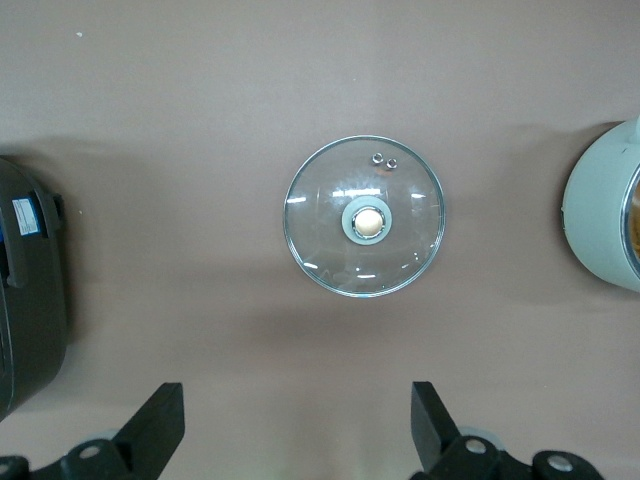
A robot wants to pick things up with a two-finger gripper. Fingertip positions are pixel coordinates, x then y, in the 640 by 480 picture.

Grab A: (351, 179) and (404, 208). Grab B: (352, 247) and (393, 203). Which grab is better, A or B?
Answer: B

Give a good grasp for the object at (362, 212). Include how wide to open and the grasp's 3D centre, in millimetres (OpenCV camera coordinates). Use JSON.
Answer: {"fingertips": [[344, 242], [388, 197]], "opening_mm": 90, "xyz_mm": [62, -35, 563]}

